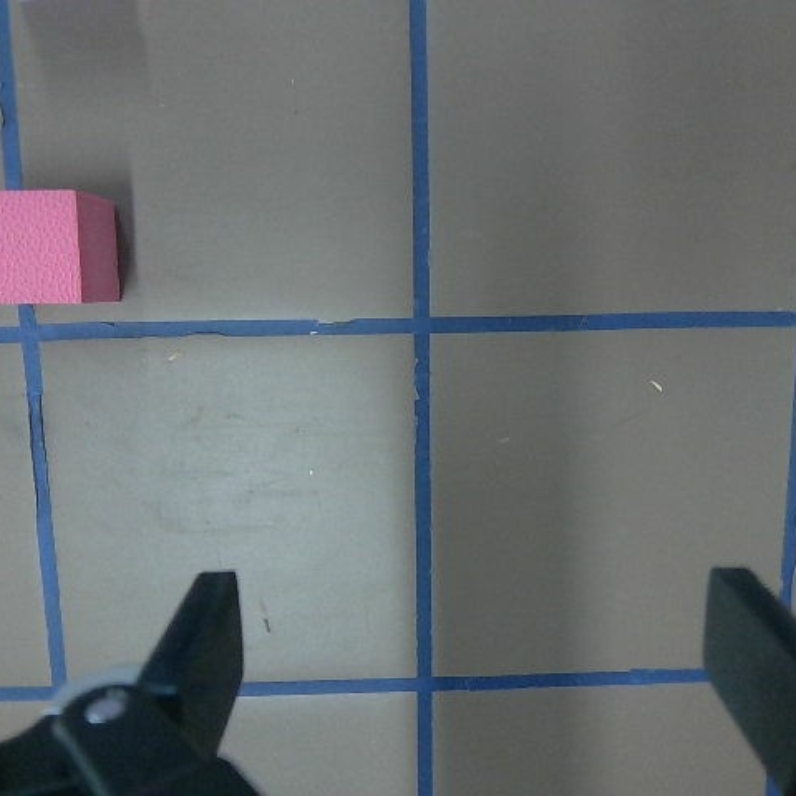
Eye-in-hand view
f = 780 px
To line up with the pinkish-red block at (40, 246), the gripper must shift left.
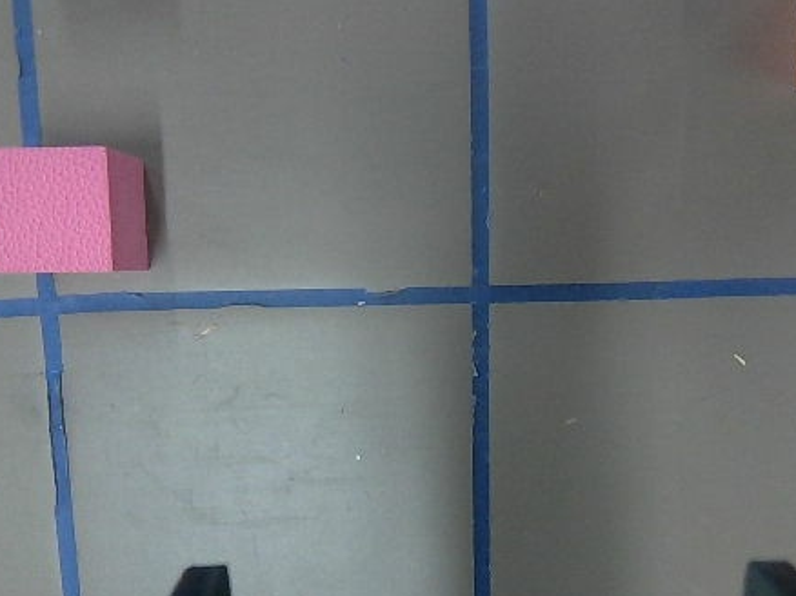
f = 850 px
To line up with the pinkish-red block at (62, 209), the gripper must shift left.
